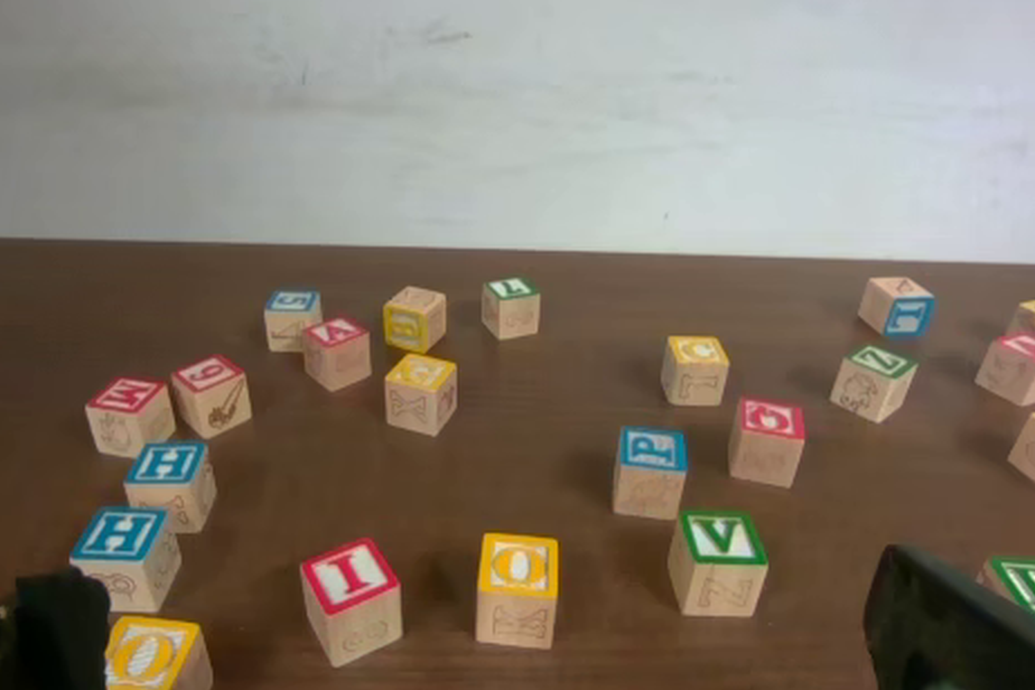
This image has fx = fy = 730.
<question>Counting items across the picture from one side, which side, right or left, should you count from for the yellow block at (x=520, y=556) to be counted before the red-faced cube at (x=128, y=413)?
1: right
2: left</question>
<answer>1</answer>
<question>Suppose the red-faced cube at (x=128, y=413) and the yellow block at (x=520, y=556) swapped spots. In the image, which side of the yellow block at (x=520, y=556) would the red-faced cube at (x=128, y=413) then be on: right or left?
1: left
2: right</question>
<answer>2</answer>
